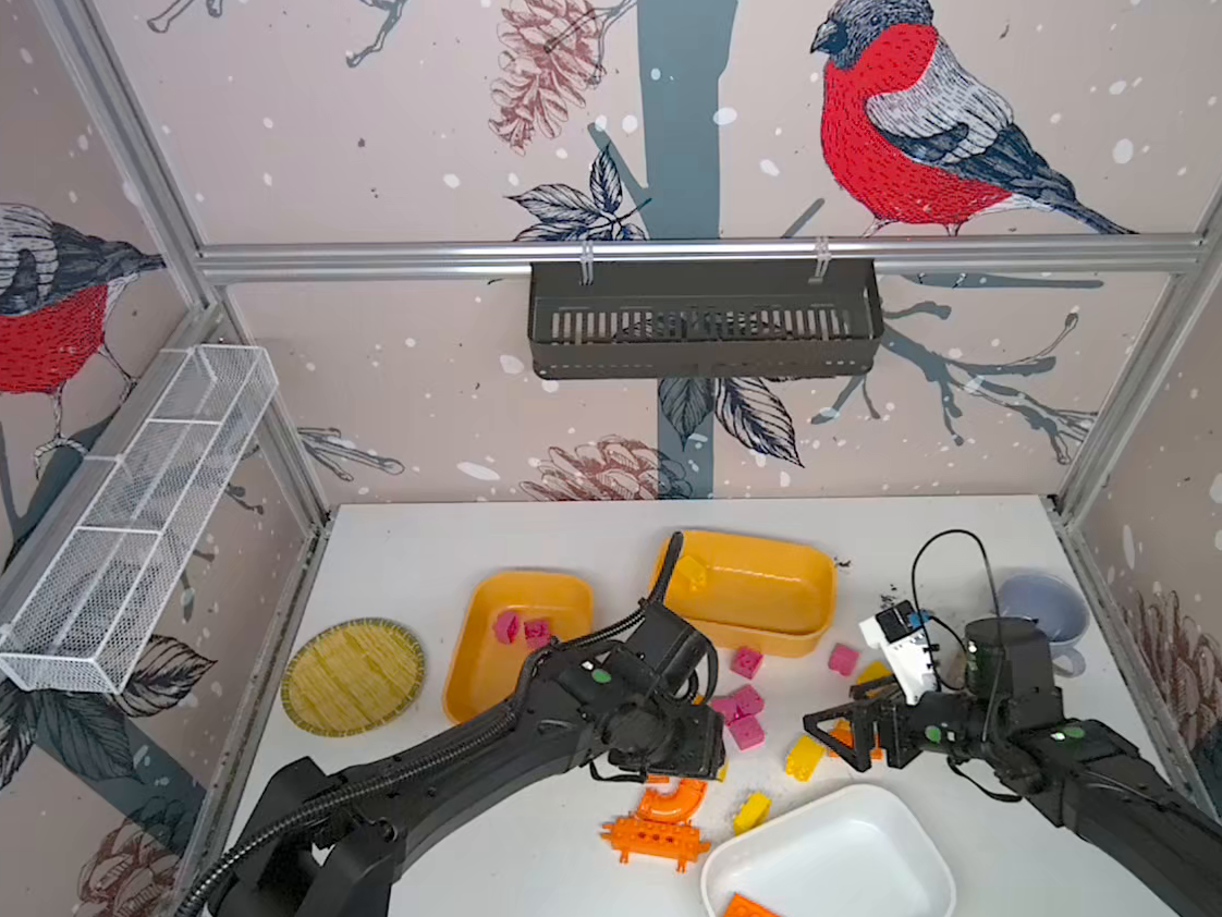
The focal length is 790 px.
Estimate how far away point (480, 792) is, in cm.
52.0
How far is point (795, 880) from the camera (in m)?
0.872
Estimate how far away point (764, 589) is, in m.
1.141
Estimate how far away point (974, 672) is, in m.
0.693
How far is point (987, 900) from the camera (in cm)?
85.0
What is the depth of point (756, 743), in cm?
98.0
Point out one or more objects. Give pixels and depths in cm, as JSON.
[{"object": "small yellow lego brick", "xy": [753, 812], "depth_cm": 90.1}]
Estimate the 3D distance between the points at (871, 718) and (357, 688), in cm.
66.1
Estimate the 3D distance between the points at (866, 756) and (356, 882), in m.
0.478
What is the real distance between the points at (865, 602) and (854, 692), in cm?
28.4
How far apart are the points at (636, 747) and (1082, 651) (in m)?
0.634
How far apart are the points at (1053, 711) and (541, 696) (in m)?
0.428
